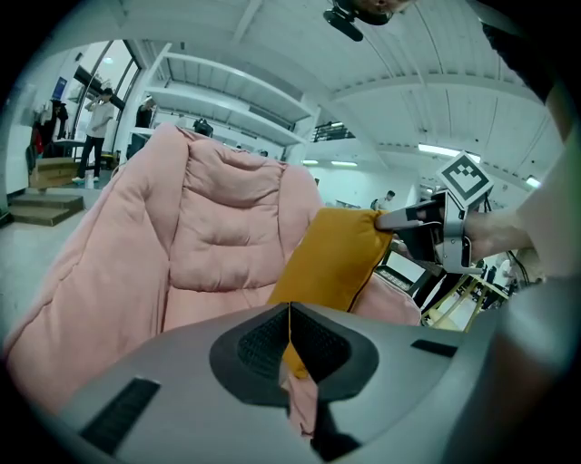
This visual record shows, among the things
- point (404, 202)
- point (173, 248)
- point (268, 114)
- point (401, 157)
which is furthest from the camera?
point (404, 202)

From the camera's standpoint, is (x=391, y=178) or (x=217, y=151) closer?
(x=217, y=151)

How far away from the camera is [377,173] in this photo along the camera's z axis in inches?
158.13

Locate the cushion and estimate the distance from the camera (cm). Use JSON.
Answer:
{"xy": [332, 257], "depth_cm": 23.3}

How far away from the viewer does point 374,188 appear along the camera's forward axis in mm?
4129

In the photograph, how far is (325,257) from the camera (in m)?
0.24

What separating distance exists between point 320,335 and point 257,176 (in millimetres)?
521

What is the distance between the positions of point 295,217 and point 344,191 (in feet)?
16.62

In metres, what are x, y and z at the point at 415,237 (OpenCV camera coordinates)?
(0.206, 0.007, 0.180)

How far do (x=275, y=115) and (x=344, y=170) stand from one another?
3882 mm

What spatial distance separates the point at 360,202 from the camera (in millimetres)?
4481

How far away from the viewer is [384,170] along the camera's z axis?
384.4cm

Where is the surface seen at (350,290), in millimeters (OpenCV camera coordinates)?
(101, 94, 207)

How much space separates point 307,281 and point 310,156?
6.46m

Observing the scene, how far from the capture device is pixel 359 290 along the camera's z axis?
20.3 cm

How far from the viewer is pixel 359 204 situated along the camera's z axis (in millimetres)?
4528

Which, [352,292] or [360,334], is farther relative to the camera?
[352,292]

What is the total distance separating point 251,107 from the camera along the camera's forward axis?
1.60 metres
